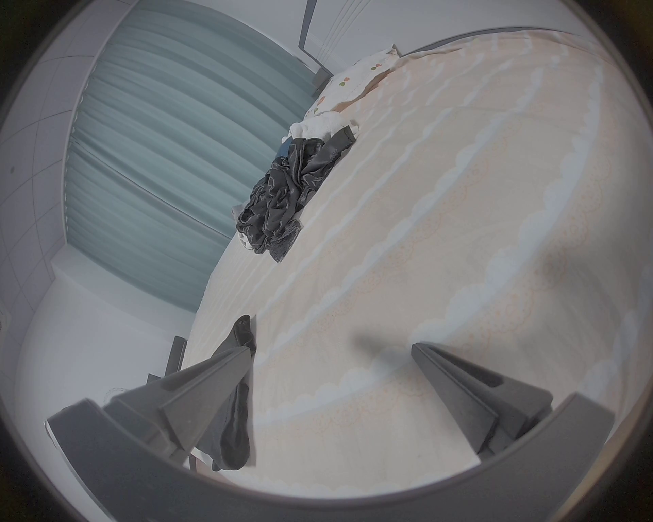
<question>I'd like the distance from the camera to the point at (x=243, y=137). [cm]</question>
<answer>~118.4 centimeters.</answer>
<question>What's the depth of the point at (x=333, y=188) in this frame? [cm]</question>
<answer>~27.1 centimeters.</answer>
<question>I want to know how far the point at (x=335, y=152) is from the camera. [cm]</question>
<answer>~30.1 centimeters.</answer>
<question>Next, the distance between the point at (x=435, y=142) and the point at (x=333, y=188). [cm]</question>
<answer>~16.5 centimeters.</answer>
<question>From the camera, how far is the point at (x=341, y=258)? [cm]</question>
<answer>~17.6 centimeters.</answer>
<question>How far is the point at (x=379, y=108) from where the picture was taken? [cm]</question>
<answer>~29.6 centimeters.</answer>
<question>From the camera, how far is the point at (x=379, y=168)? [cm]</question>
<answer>~19.9 centimeters.</answer>
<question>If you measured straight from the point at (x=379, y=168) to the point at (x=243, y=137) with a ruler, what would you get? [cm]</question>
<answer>~153.4 centimeters.</answer>
